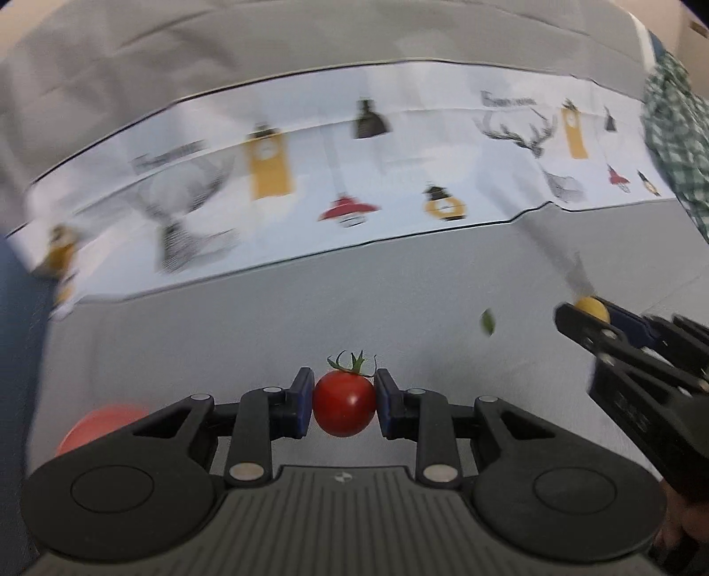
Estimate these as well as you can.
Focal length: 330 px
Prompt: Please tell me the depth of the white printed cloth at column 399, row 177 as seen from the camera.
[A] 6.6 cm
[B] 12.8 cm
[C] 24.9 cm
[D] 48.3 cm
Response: [D] 48.3 cm

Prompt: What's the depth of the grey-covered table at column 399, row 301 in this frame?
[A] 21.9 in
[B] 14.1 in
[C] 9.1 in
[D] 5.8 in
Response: [B] 14.1 in

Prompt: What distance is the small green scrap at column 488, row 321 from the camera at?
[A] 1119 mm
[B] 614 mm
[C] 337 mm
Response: [C] 337 mm

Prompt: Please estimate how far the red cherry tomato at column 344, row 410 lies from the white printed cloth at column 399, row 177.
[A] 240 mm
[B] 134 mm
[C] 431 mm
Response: [C] 431 mm

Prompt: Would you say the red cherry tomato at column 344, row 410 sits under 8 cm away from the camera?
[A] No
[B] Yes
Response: [A] No

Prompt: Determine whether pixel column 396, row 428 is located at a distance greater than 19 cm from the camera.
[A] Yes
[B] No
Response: [B] No

